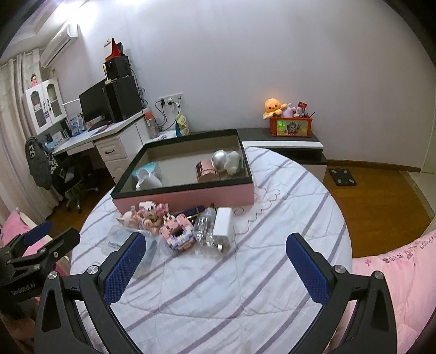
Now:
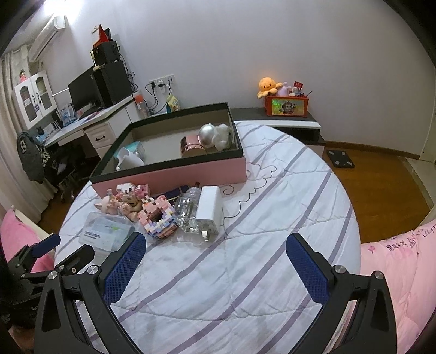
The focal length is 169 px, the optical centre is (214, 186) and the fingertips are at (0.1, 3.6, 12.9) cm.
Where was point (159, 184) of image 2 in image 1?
[177, 203]
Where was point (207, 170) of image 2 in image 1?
[221, 193]
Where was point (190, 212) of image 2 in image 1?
[207, 229]
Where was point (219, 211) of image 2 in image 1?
[231, 229]
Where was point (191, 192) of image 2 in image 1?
[207, 212]
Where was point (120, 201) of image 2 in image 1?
[142, 217]
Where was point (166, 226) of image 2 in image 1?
[186, 240]
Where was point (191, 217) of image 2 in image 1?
[208, 234]
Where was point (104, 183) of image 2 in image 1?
[125, 199]
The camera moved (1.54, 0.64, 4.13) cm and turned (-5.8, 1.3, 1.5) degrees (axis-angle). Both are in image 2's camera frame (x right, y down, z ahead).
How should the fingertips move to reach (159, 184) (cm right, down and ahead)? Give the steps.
Match in image 1: (177, 203)
Lens distortion: too large to triangulate
Estimated depth: about 26.0 cm
Right of the camera: about -8.9 cm
Down from the camera: about -0.4 cm
Offset = (right, down, depth) - fingertips = (-8.9, -0.4, 26.0) - (0.1, 3.6, 12.9) = (-9.0, -4.0, 13.1) cm
Between the fingers? no
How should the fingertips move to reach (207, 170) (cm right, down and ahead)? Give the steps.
Match in image 1: (221, 193)
Lens distortion: small
Without the rotation = (221, 193) rotated by (5.8, -1.3, -1.5) degrees = (217, 176)
Parallax in x = 217 - 207 = 10 px
Pixels from centre = 217 - 214 = 3 px
Depth = (focal length * move right - pixels from centre * move ahead) / parallax = (169 * 1.54 - 3 * 4.13) / 10 = (260.26 - 12.39) / 10 = 247.87 / 10 = 24.8 cm
Right of the camera = (x - centre x) * depth / focal length = (207 - 214) * 24.8 / 169 = -1.0 cm
Down from the camera = (y - centre y) * depth / focal length = (170 - 186) * 24.8 / 169 = -2.3 cm
Offset = (right, down, depth) - fingertips = (-1.0, -2.3, 24.8) - (0.1, 3.6, 12.9) = (-1.1, -5.9, 11.9) cm
Between the fingers? no
